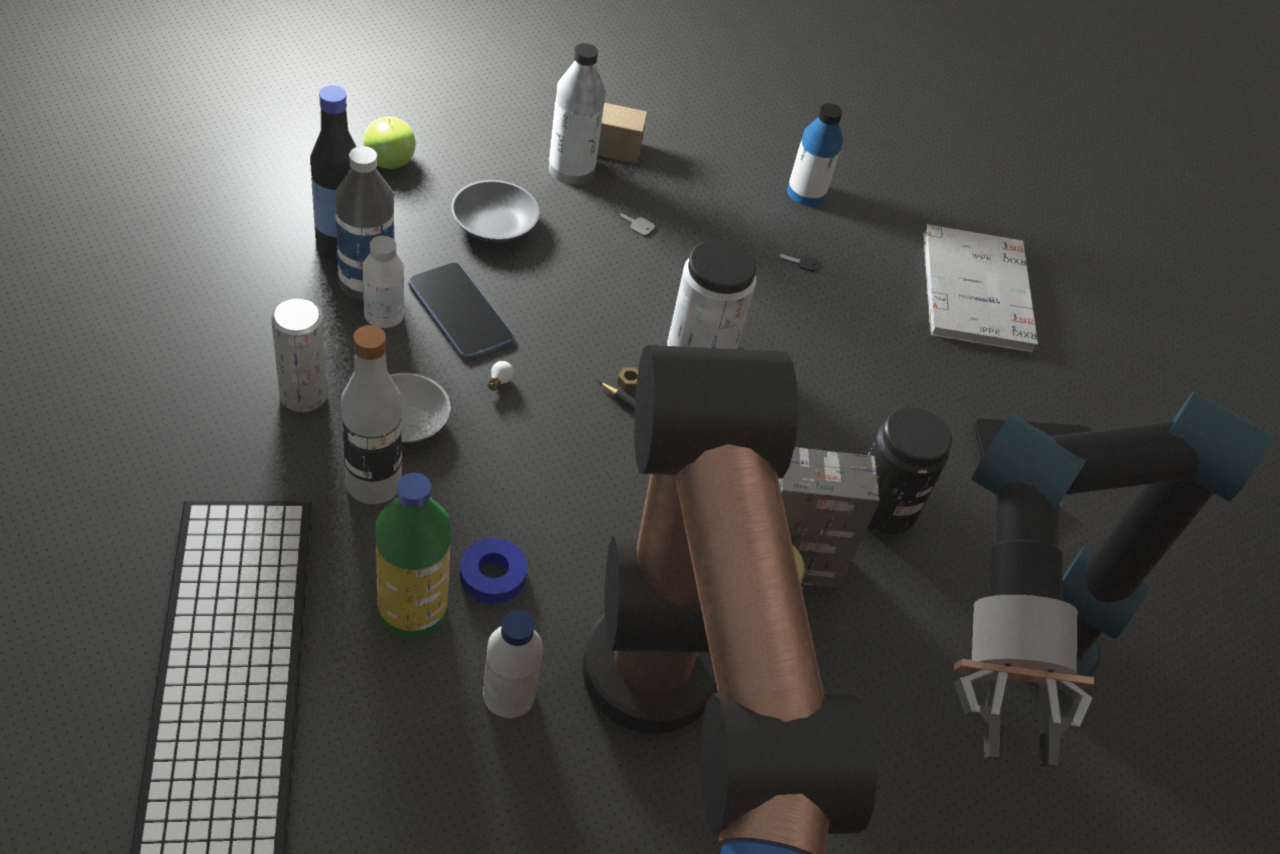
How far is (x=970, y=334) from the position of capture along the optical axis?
1697 millimetres

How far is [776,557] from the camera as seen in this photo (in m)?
1.015

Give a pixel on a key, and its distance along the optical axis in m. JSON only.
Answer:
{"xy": [639, 225], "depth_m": 1.755}

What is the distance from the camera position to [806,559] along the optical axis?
1.388 meters

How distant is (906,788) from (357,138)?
1110mm

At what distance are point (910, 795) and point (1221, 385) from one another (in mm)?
778

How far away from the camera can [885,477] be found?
1417 millimetres

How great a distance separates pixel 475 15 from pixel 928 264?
79.8cm

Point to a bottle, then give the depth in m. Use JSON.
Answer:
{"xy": [329, 166], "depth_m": 1.530}

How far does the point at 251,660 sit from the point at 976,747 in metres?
0.723

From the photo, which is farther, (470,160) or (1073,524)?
(470,160)

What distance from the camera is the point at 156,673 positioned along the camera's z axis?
4.124ft

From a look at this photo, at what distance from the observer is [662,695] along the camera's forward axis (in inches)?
50.29

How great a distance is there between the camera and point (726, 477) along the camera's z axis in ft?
3.339

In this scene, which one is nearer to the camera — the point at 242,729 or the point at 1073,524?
the point at 242,729

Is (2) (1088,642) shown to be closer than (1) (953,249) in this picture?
Yes

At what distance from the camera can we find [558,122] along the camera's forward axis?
68.15 inches

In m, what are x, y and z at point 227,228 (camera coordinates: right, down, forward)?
(-0.518, -0.249, 1.650)

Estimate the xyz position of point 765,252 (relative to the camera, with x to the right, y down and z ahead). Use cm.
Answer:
(16.8, -23.4, 176.1)
